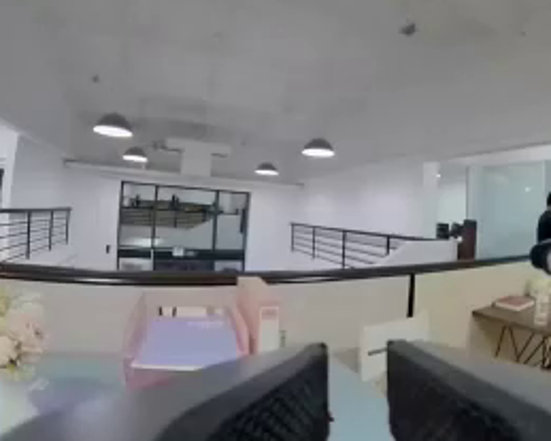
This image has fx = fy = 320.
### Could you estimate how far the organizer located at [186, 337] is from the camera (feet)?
2.1

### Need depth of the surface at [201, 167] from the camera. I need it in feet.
23.2

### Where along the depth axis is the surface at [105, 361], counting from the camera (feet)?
3.3

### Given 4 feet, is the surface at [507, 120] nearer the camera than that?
No.

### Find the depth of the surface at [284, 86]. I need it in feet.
16.2

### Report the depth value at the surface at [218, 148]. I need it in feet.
23.3

